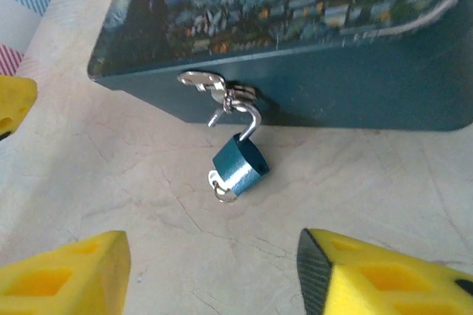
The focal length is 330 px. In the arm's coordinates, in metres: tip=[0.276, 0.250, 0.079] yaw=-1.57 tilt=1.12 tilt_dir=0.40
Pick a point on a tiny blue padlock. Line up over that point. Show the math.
Tiny blue padlock: at (239, 162)
Spot straight below the gripper: (317, 268)
Error right in the image: about -0.023 m
Error up in the image: about 0.048 m
Image right, in the arm's axes = (cos(yaw), sin(yaw)) = (cos(-1.57), sin(-1.57)) = (0.001, -1.000)
Image up, in the arm's axes = (-sin(yaw), cos(yaw)) = (1.000, 0.001)
Move = error right * image right + error up * image up = -0.023 * (0.001, -1.000) + 0.048 * (1.000, 0.001) = (0.048, 0.023) m
Goal = tip + move = (0.276, 0.250) + (0.048, 0.023) = (0.324, 0.273) m
Distance to move = sqrt(0.048^2 + 0.023^2) = 0.053 m
Lined up to begin with (within 0.02 m)? 0.053 >= 0.02, so no
